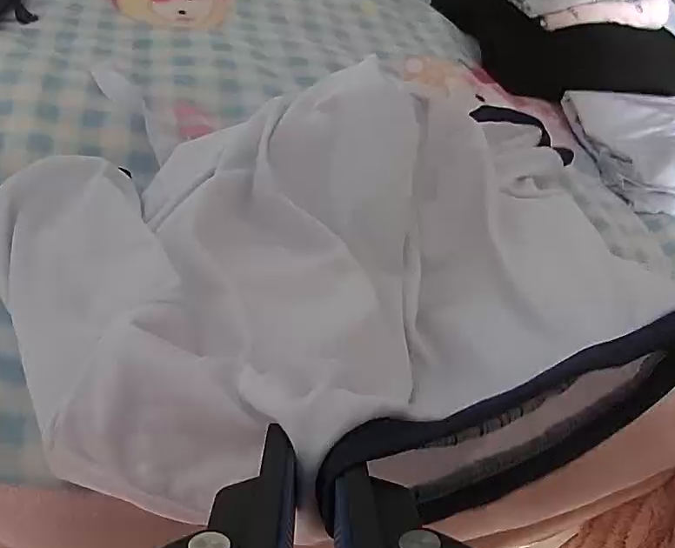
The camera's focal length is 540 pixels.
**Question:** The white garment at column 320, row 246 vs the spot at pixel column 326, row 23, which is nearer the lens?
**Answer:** The white garment at column 320, row 246.

